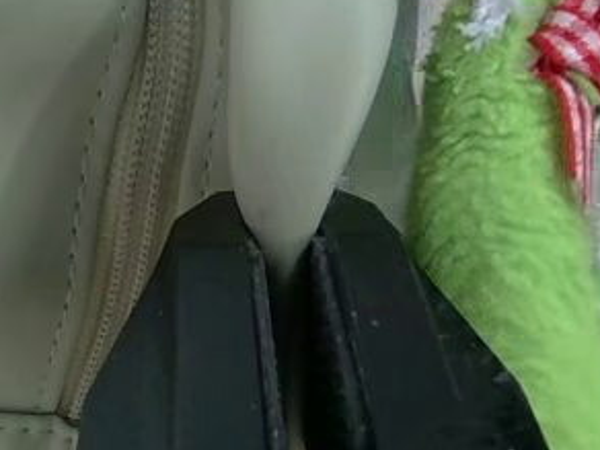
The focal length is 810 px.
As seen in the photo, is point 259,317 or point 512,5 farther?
point 512,5

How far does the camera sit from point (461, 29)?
9.5 cm

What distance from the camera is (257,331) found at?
68 millimetres

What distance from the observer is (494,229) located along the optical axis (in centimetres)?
9.1

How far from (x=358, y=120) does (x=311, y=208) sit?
0.010m

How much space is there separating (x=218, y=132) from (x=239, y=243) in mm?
20

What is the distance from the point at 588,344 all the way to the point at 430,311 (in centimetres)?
2.5

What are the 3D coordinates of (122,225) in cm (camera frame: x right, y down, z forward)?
(-2.3, 0.0, 10.2)

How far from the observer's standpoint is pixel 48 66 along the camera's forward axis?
0.309 feet

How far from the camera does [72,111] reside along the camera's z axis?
9.7cm

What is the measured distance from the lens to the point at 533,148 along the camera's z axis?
0.093 metres

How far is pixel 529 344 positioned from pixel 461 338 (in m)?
0.018

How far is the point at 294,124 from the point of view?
0.270 feet

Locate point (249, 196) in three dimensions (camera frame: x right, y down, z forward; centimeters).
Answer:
(-0.5, -0.3, 8.4)

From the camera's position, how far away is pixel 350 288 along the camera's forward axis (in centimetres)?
7.4

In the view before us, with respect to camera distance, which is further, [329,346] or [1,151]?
[1,151]

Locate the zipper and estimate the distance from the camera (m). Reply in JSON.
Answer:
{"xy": [155, 87], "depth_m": 0.097}
